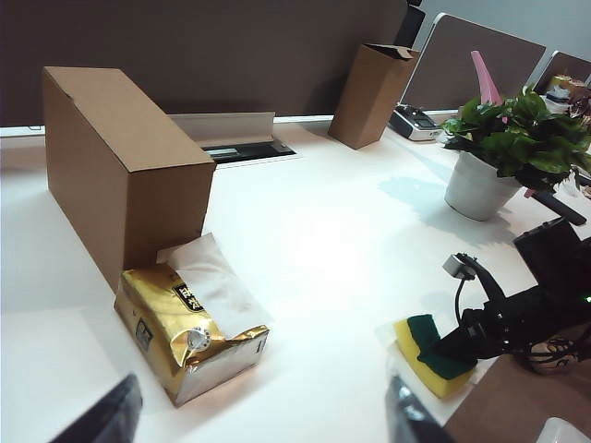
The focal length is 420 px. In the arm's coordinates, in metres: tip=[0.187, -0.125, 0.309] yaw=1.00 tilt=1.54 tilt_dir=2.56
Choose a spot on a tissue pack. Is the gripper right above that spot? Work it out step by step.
Tissue pack: pixel (186, 350)
Where the gripper would land: below the picture
Error right in the picture ≈ -0.043 m
Error up in the picture ≈ 0.204 m
Picture right, in the arm's axes = (cos(yaw), sin(yaw)) = (cos(1.00), sin(1.00)) = (0.540, 0.841)
Picture up, in the arm's axes = (-sin(yaw), cos(yaw)) = (-0.841, 0.540)
Move = error right · picture right + error up · picture up = -0.043 · (0.540, 0.841) + 0.204 · (-0.841, 0.540) = (-0.195, 0.074) m
Target = tip + move = (0.187, -0.125) + (-0.195, 0.074) = (-0.008, -0.051) m
Length of the move = √((-0.195)² + 0.074²) = 0.209 m
Lined up (within 0.02 m)? 0.209 ≥ 0.02, so no
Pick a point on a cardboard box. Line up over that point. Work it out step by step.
Cardboard box: pixel (130, 177)
Where the gripper would land: below the picture
Error right in the picture ≈ -0.125 m
Error up in the picture ≈ 0.281 m
Picture right, in the arm's axes = (cos(yaw), sin(yaw)) = (cos(1.00), sin(1.00)) = (0.540, 0.841)
Picture up, in the arm's axes = (-sin(yaw), cos(yaw)) = (-0.841, 0.540)
Move = error right · picture right + error up · picture up = -0.125 · (0.540, 0.841) + 0.281 · (-0.841, 0.540) = (-0.304, 0.047) m
Target = tip + move = (0.187, -0.125) + (-0.304, 0.047) = (-0.117, -0.078) m
Length of the move = √((-0.304)² + 0.047²) = 0.308 m
Lined up to begin with (within 0.02 m)? 0.308 ≥ 0.02, so no
